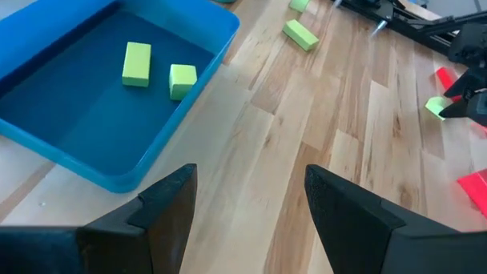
<question>How much lateral travel brings the tool tip in line with the blue tray @ column 53, row 98? A rough figure will do.</question>
<answer>Left by 21 cm.</answer>
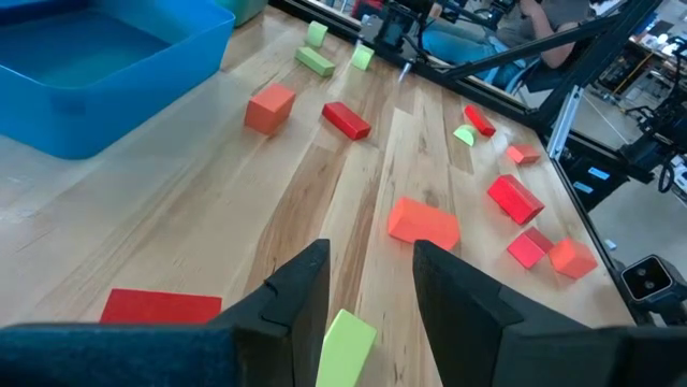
<question>How much lateral travel brings the tool tip in line with the blue tray @ column 103, row 58? A rough figure will do.</question>
<answer>Left by 27 cm.</answer>
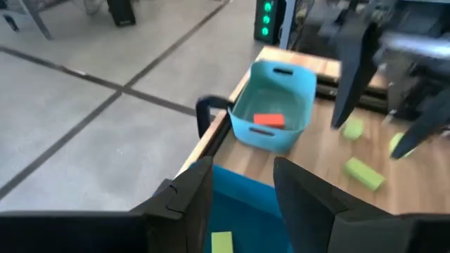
<question>How much lateral travel brings the tool tip in line with the yellow-green block @ column 356, row 168? A rough figure will do.</question>
<answer>Right by 22 cm.</answer>
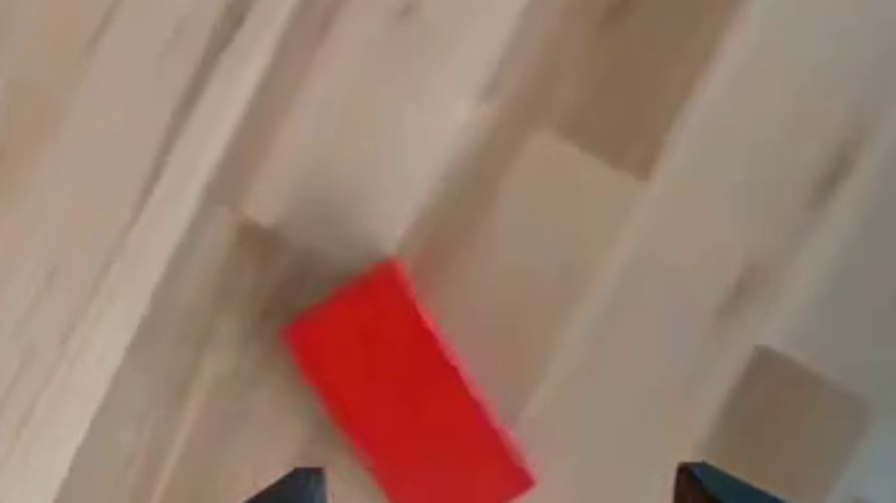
<question>How much lateral travel brings the tool tip in line with the red bar block @ column 373, row 356? A rough figure will do.</question>
<answer>Left by 2 cm.</answer>
